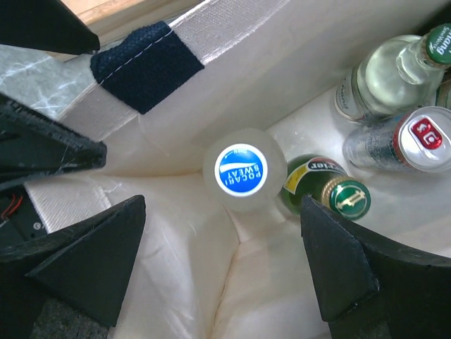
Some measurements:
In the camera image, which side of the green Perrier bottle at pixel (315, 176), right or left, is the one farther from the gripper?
right

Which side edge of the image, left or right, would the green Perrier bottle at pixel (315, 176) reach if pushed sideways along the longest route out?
left

